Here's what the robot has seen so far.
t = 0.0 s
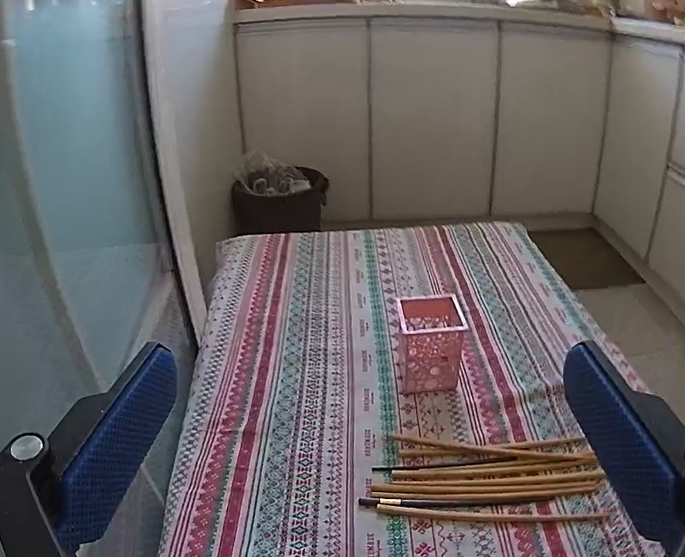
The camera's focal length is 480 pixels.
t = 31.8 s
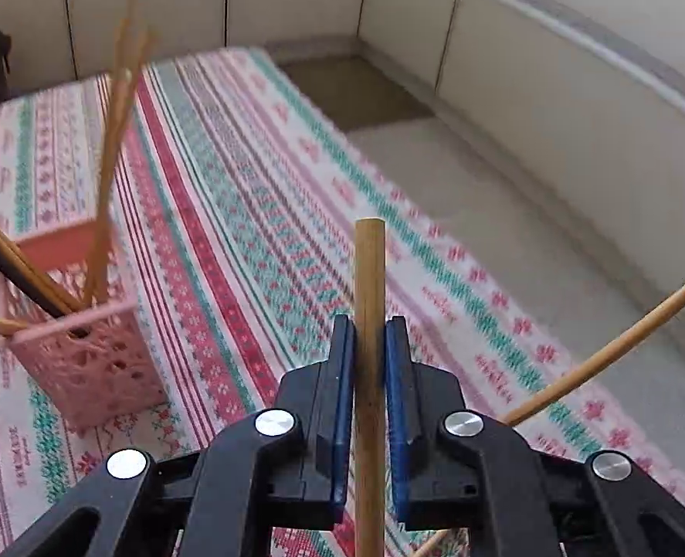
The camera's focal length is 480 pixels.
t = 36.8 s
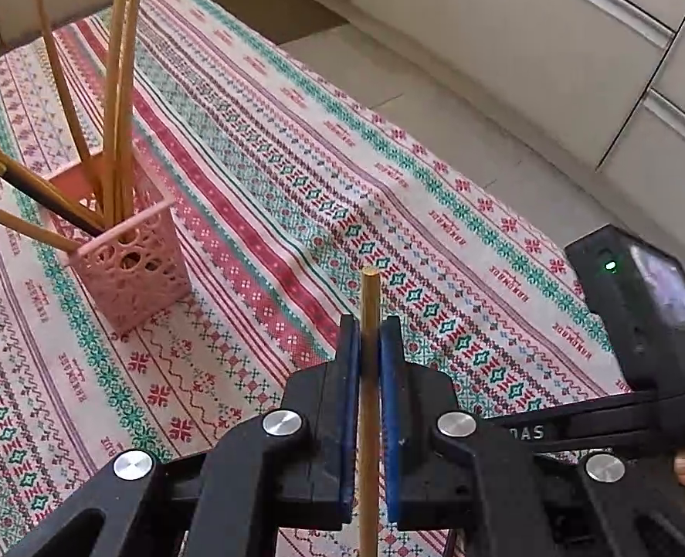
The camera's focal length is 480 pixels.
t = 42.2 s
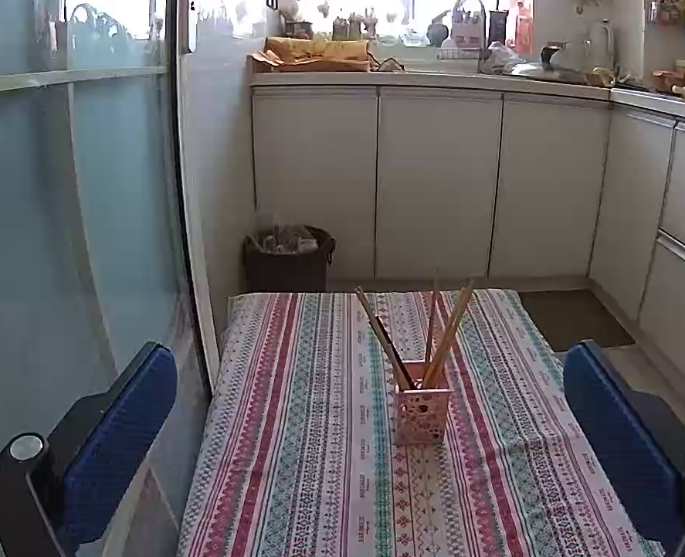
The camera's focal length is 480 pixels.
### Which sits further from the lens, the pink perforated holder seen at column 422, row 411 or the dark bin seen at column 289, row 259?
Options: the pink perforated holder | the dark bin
the dark bin

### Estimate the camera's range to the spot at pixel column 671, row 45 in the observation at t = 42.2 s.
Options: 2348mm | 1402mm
1402mm

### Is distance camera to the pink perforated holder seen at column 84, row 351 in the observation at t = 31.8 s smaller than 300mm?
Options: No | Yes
Yes

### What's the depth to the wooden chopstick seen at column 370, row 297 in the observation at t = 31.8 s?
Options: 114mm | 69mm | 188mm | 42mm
114mm

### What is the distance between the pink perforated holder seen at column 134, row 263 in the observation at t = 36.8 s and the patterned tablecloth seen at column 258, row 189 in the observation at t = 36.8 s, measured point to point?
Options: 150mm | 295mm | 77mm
150mm

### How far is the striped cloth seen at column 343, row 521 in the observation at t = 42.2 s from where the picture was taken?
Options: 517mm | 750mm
517mm

